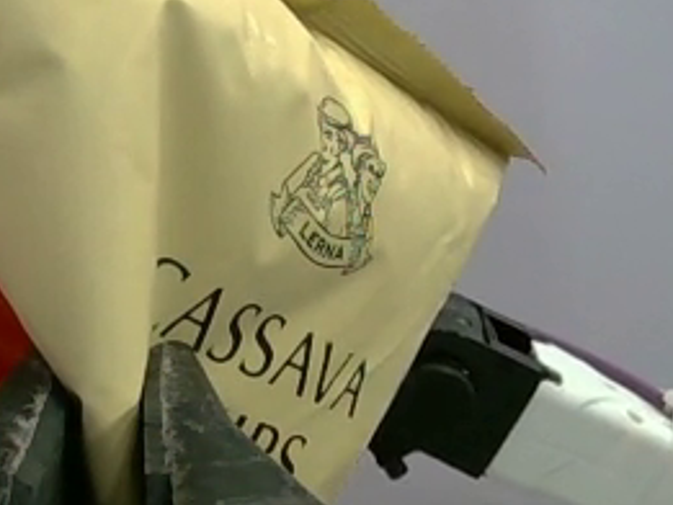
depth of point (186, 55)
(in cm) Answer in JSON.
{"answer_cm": 12.6}

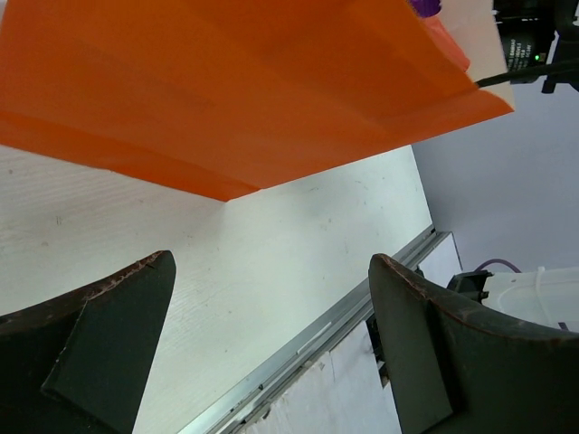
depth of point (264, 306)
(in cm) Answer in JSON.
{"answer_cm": 39.4}

